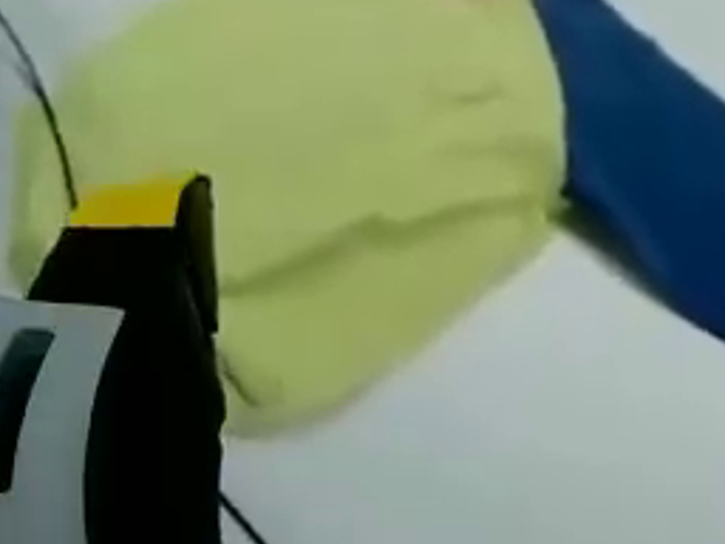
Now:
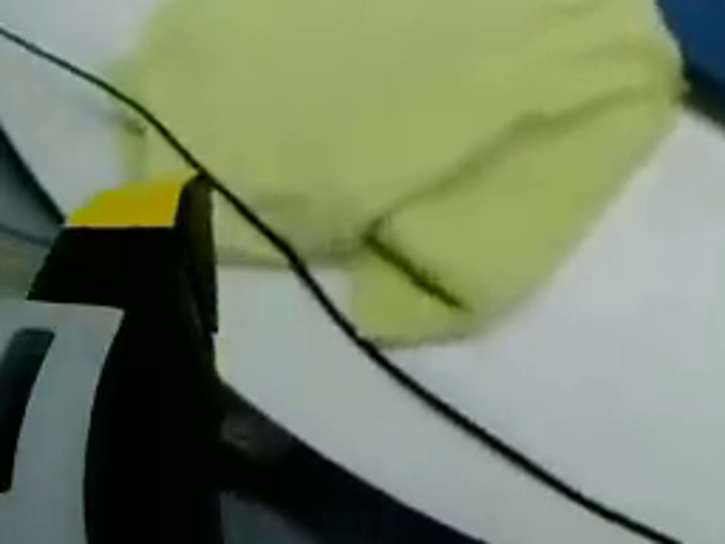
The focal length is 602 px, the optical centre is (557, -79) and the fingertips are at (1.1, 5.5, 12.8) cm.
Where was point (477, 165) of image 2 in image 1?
[309, 264]
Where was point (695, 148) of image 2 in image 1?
[563, 273]
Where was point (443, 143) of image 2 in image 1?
[280, 236]
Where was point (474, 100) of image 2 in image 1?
[326, 193]
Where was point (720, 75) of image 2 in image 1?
[603, 191]
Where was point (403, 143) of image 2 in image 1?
[241, 229]
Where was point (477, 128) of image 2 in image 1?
[317, 225]
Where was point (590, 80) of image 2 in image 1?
[460, 183]
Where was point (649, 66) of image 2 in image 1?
[534, 172]
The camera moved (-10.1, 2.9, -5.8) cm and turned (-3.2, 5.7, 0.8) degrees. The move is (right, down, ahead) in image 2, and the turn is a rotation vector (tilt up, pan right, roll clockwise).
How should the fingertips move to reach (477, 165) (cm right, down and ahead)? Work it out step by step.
Same point in image 1: (309, 264)
Lens distortion: too large to triangulate
Depth by eye ≈ 29.8 cm
Right of the camera ≈ -4.3 cm
Down from the camera ≈ 12.9 cm
Offset = (right, down, depth) - fingertips = (-4.3, 12.9, 29.8) - (1.1, 5.5, 12.8) = (-5.4, 7.4, 17.0) cm
Is that point where the fingertips would close? no
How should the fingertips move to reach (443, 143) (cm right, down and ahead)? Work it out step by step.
Same point in image 1: (280, 236)
Lens distortion: too large to triangulate
Depth by eye ≈ 30.4 cm
Right of the camera ≈ -6.2 cm
Down from the camera ≈ 11.9 cm
Offset = (right, down, depth) - fingertips = (-6.2, 11.9, 30.4) - (1.1, 5.5, 12.8) = (-7.3, 6.4, 17.6) cm
Is that point where the fingertips would close? no
